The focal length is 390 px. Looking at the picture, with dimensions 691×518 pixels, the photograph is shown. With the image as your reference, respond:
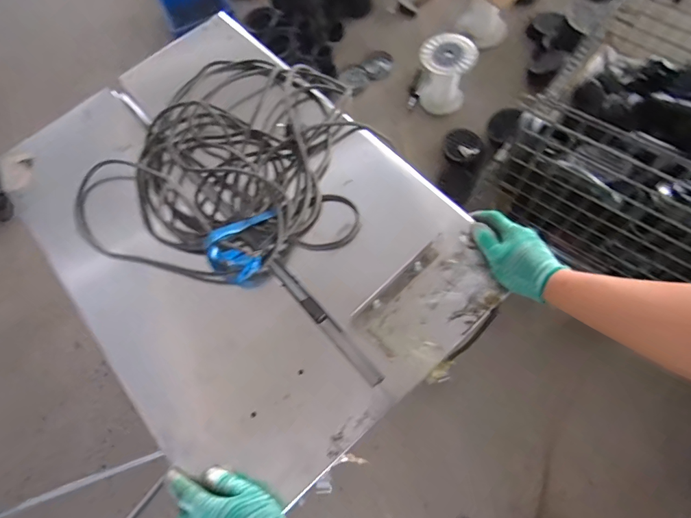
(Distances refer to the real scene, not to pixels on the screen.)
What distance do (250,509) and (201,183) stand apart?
48.3 cm

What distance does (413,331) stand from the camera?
0.526 metres

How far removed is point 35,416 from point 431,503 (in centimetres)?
126.3

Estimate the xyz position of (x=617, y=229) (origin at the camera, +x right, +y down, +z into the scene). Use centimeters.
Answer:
(62.9, -6.7, 90.0)

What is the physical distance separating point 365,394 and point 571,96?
1.109 metres

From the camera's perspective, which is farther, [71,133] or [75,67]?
[75,67]

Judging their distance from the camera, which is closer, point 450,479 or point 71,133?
point 71,133

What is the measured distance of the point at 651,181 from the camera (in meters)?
0.771

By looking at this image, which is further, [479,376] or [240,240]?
[479,376]

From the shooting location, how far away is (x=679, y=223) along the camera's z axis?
2.579ft

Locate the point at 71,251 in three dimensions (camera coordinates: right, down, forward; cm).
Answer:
(-42.1, -1.1, 60.0)

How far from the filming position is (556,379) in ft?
3.744

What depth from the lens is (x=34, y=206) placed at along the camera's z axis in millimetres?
653

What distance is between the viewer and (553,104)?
0.779m

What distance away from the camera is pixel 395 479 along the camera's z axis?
3.620 feet

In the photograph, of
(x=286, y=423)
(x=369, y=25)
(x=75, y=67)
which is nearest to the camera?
(x=286, y=423)

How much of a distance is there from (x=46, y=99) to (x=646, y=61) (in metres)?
2.676

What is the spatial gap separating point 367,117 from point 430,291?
114.5 centimetres

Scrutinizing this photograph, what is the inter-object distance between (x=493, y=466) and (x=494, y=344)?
1.136 ft

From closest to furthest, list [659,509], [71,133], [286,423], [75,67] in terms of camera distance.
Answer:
[286,423] → [71,133] → [659,509] → [75,67]

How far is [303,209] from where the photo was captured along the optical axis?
23.71 inches

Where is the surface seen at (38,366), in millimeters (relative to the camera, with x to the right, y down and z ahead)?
(-1044, 367, 1325)

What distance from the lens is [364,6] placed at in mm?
1665
